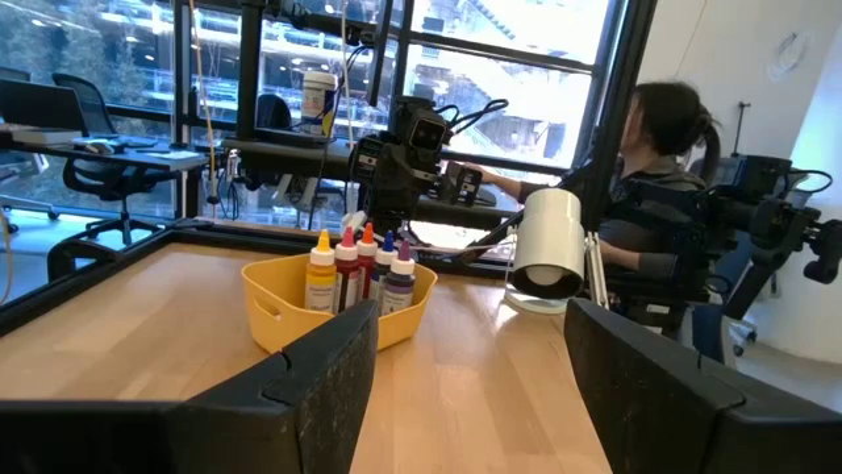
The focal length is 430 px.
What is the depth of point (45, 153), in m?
1.628
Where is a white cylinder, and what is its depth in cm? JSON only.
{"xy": [547, 277], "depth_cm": 64.1}
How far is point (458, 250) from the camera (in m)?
0.772
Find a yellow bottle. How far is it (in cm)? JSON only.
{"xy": [320, 281], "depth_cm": 48.2}
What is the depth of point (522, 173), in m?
3.423
